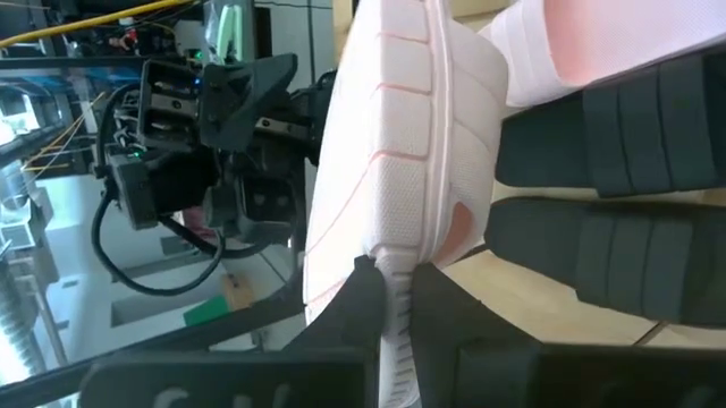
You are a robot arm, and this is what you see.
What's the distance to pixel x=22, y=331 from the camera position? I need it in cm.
443.9cm
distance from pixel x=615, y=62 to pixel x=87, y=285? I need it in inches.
244.0in
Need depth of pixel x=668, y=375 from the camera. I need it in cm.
3.6cm
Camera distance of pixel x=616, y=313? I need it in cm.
41.3cm
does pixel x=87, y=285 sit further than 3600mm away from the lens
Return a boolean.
true
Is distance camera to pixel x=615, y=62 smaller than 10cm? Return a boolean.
false
